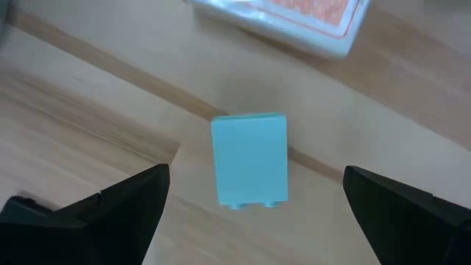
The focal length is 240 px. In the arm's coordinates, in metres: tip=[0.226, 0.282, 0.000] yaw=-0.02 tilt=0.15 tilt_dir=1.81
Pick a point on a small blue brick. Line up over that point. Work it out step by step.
Small blue brick: pixel (250, 160)
Going straight down, the gripper lands at: (259, 174)
Error right in the image ≈ -0.004 m
Error up in the image ≈ 0.010 m
Image right, in the arm's axes = (cos(yaw), sin(yaw)) = (cos(-0.02), sin(-0.02)) = (1.000, -0.020)
Image up, in the arm's axes = (-sin(yaw), cos(yaw)) = (0.020, 1.000)
Move = error right * image right + error up * image up = -0.004 * (1.000, -0.020) + 0.010 * (0.020, 1.000) = (-0.004, 0.010) m
New position = tip + move = (0.226, 0.282) + (-0.004, 0.010) = (0.222, 0.292) m
Distance to move = sqrt((-0.004)^2 + 0.010^2) = 0.011 m
Already lined up (within 0.02 m)? 0.011 < 0.02, so yes
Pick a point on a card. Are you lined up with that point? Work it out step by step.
Card: pixel (295, 20)
Going straight down, the gripper lands at: (259, 174)
Error right in the image ≈ 0.012 m
Error up in the image ≈ 0.064 m
Image right, in the arm's axes = (cos(yaw), sin(yaw)) = (cos(-0.02), sin(-0.02)) = (1.000, -0.020)
Image up, in the arm's axes = (-sin(yaw), cos(yaw)) = (0.020, 1.000)
Move = error right * image right + error up * image up = 0.012 * (1.000, -0.020) + 0.064 * (0.020, 1.000) = (0.013, 0.064) m
New position = tip + move = (0.226, 0.282) + (0.013, 0.064) = (0.239, 0.346) m
Distance to move = sqrt(0.013^2 + 0.064^2) = 0.065 m
Lined up (within 0.02 m)? 0.065 >= 0.02, so no
